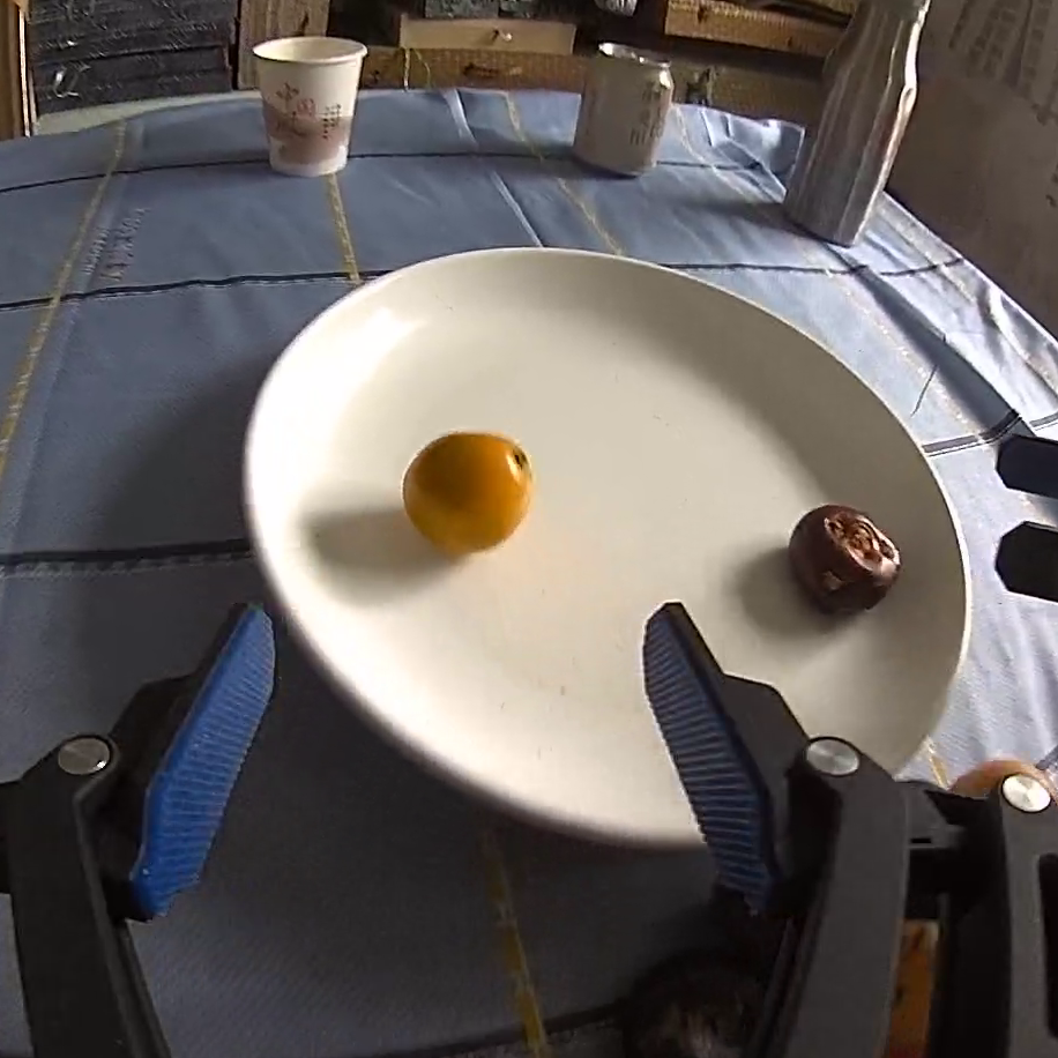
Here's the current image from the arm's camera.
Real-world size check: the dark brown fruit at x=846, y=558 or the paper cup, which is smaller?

The dark brown fruit.

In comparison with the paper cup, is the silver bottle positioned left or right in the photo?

Right.

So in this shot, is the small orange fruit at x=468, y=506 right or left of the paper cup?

Right.

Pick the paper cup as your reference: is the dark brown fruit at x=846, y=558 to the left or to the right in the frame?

Right.

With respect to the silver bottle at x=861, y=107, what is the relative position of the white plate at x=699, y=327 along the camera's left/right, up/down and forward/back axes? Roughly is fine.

Left 0.17 m, down 0.18 m, back 0.09 m.

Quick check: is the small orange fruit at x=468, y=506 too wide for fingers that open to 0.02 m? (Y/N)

Y.

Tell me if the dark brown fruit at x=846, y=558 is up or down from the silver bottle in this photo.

Down.

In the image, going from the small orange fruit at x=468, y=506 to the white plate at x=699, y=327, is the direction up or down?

Up.

